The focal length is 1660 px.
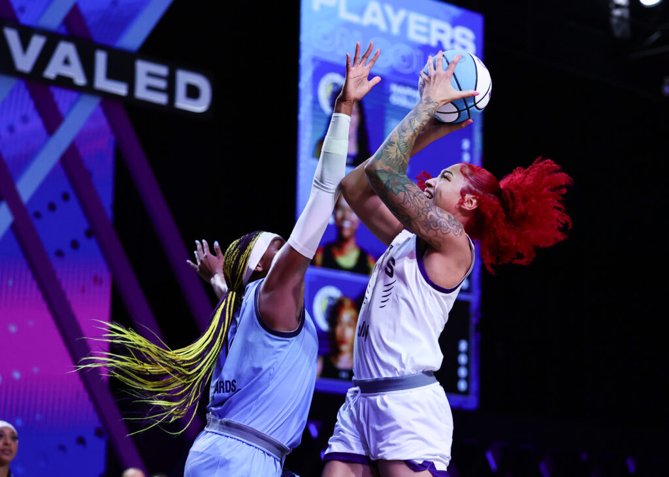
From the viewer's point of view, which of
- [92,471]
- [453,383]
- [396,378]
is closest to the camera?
[396,378]

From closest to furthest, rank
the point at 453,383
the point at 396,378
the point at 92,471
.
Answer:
the point at 396,378, the point at 92,471, the point at 453,383

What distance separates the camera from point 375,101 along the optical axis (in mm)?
13781

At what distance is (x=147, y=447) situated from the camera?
39.5 ft

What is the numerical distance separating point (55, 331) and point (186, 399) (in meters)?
5.40

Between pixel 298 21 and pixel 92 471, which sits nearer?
pixel 92 471

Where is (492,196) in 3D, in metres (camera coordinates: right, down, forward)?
(0.59, -0.16, 6.19)

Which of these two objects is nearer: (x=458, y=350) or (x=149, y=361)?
(x=149, y=361)

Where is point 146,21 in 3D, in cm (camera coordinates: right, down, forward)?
(-149, -172, 1309)

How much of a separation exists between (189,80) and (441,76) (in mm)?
7531

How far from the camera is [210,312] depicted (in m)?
12.6

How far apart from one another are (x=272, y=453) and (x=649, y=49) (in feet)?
45.7

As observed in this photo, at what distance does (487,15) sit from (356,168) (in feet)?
37.5

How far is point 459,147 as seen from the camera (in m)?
14.4

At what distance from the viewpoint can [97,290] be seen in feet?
39.9

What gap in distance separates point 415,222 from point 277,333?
2.03ft

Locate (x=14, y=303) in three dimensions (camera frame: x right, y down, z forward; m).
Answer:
(-2.23, 0.45, 11.56)

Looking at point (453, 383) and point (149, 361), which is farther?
point (453, 383)

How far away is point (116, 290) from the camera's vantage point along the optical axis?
12.2 metres

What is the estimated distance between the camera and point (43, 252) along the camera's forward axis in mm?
11883

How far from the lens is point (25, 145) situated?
12.1 metres

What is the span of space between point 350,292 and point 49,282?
2475mm

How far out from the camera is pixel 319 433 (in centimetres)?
1258
